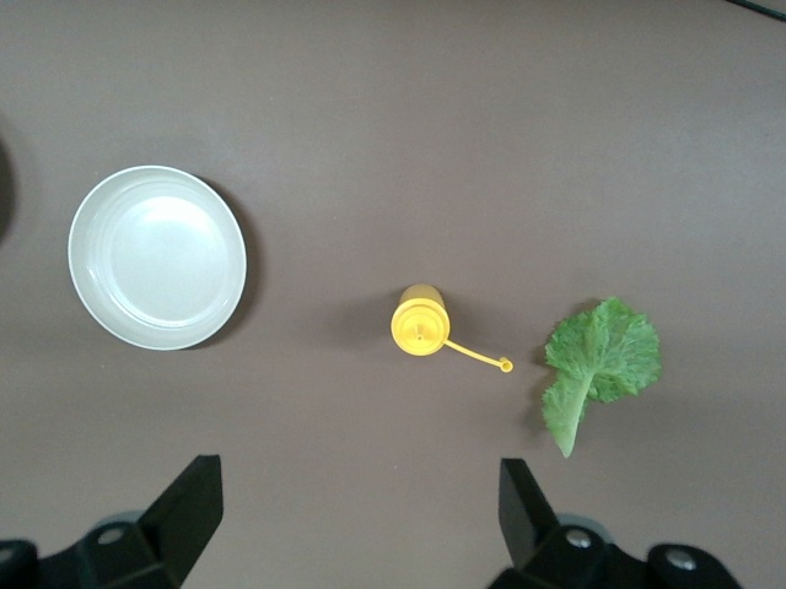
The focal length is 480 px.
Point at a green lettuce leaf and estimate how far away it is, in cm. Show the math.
Position in the image: (604, 355)
Edge pixels: (543, 407), (646, 319)
Apparent size = sqrt((646 - 543)^2 + (407 - 319)^2) = 135 px
Actual size: about 14.4 cm
Depth = focal length * actual size / apparent size = 480 * 14.4 / 135 = 51.2 cm
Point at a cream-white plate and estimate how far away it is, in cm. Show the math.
Position in the image: (156, 250)
Edge pixels: (90, 191), (222, 323)
Apparent size = sqrt((222 - 90)^2 + (323 - 191)^2) = 187 px
Actual size: about 19.7 cm
Depth = focal length * actual size / apparent size = 480 * 19.7 / 187 = 50.6 cm
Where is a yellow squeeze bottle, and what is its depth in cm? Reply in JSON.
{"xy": [421, 322], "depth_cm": 37.0}
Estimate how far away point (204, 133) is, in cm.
51.1
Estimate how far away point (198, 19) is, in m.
0.49
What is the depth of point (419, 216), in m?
0.51
